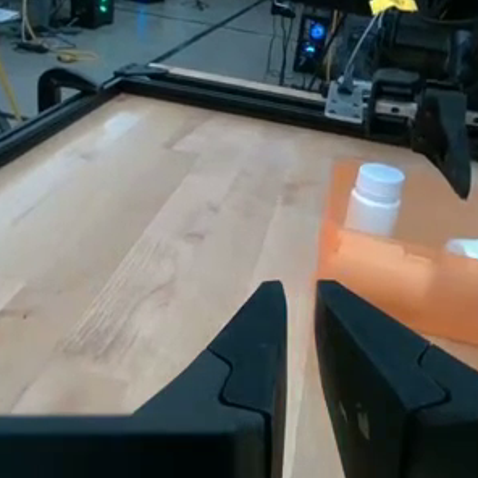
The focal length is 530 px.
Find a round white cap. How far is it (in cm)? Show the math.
Location: (378, 183)
Opposite edges: (357, 177), (401, 187)
Apparent span = sqrt((401 - 357)**2 + (187 - 177)**2) = 45 px
Physical span ~ 3.1 cm
Depth = focal length * physical span / apparent span = 530 * 3.1 / 45 = 36.5 cm
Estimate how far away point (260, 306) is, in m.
0.092
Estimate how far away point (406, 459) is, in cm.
6.1
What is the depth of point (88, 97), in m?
0.640
